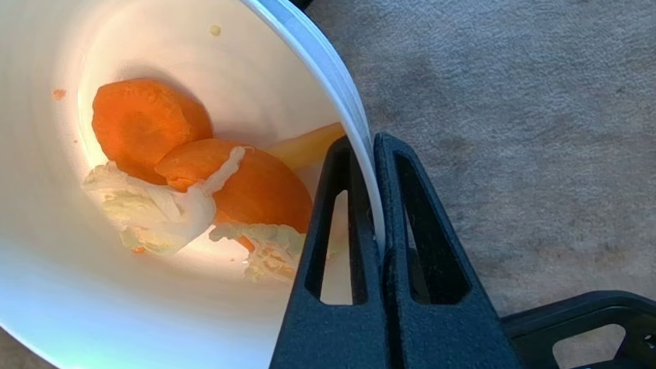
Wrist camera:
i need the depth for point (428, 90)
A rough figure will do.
27 in

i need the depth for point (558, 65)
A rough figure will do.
25 in

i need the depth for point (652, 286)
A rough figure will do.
30 in

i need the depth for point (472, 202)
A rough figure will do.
29 in

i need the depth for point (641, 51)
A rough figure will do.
25 in

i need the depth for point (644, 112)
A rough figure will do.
25 in

